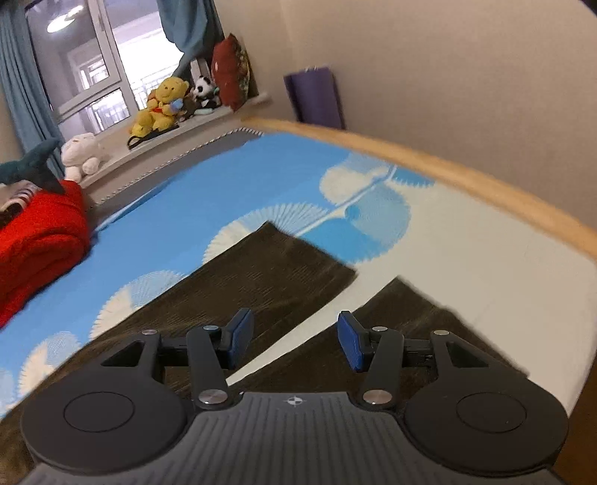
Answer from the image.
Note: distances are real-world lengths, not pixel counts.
distance between pixel (x=156, y=296) and pixel (x=112, y=168) = 925mm
lens-to-pixel (x=287, y=208) distance = 607mm
pixel (x=123, y=215) distance to camera = 868mm
pixel (x=312, y=74) or pixel (x=156, y=296) in front = Pixel (x=156, y=296)
pixel (x=205, y=110) observed depth = 1223mm
depth of pixel (x=171, y=354) = 85mm
